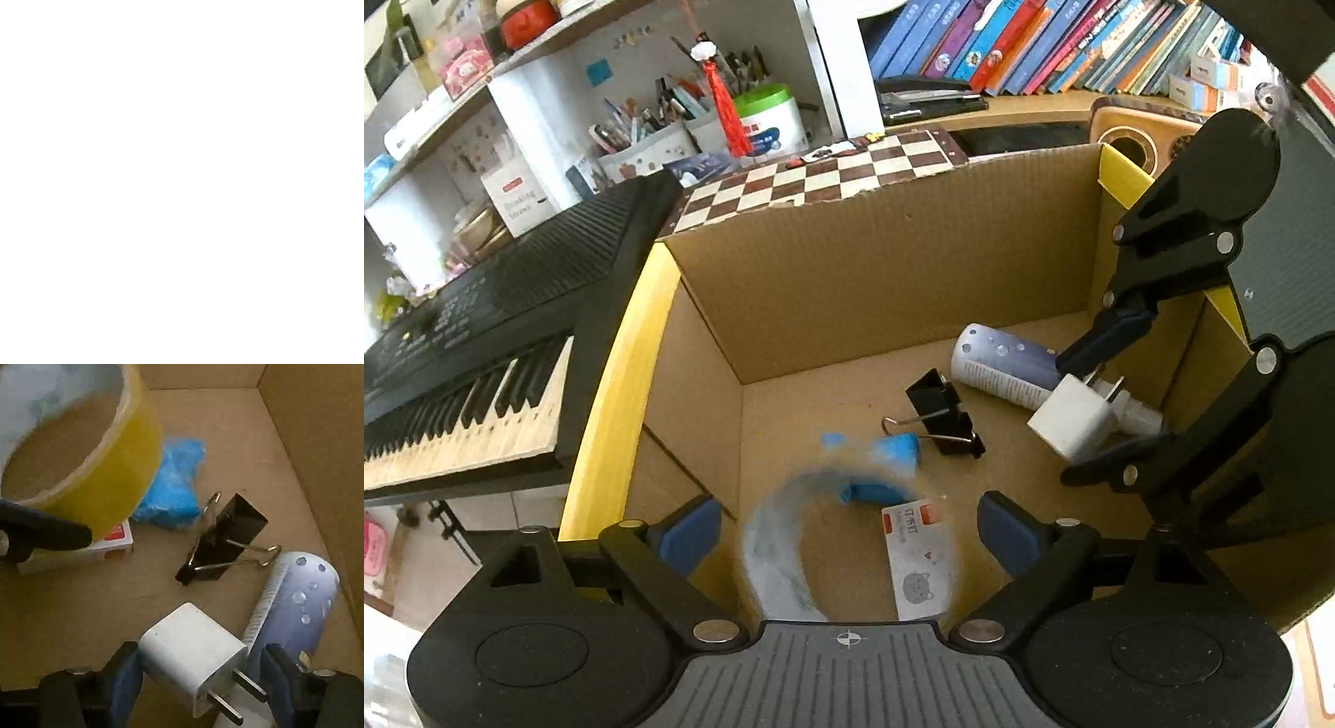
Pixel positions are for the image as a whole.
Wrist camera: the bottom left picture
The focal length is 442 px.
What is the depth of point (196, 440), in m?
0.229
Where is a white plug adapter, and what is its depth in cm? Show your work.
Location: (192, 658)
Endpoints: (176, 696), (234, 635)
Span in the image = √((234 - 176)² + (696 - 635)²) = 84 px
Real span ≈ 2.6 cm
Distance from the camera = focal length × real span / span in the image = 442 × 2.6 / 84 = 13.7 cm
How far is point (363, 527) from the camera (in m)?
0.204
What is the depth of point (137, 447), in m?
0.143
